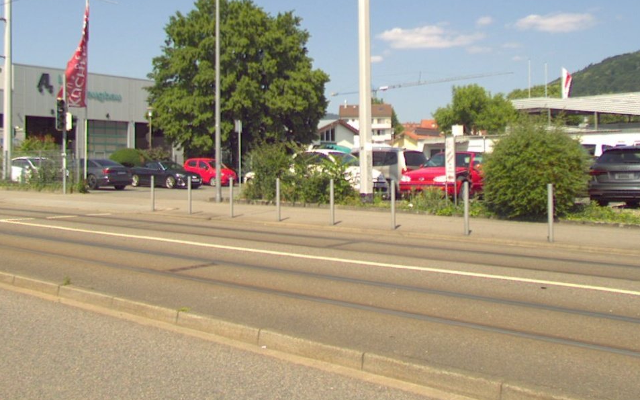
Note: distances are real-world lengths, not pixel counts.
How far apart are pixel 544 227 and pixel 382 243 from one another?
3.65 metres

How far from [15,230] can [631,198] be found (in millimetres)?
12548

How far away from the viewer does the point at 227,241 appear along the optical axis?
37.1 ft

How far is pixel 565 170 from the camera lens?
1343 centimetres

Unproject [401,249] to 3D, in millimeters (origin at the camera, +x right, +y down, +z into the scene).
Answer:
(1220, 705, 10255)

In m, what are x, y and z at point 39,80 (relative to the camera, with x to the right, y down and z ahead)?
(-22.14, -9.13, 51.02)

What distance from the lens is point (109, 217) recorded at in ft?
55.1

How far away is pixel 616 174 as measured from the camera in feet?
47.6

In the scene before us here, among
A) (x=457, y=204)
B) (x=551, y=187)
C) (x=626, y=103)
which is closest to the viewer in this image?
(x=551, y=187)

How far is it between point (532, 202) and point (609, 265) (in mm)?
5144

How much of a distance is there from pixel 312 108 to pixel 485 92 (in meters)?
38.7

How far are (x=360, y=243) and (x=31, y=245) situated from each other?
5339 millimetres

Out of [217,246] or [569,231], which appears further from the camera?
[569,231]

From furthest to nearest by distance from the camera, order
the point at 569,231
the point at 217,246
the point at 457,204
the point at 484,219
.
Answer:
the point at 457,204 > the point at 484,219 > the point at 569,231 > the point at 217,246

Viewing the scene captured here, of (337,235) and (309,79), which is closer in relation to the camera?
(337,235)

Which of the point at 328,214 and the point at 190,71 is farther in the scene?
the point at 190,71

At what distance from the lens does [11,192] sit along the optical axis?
2663 cm

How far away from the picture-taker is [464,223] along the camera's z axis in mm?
13787

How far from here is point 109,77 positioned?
56721mm

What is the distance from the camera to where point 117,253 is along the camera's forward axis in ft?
31.8

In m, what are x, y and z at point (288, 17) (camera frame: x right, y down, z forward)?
(-2.15, -12.11, 45.00)

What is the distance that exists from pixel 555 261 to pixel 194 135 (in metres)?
34.0

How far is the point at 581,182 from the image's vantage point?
1361 cm
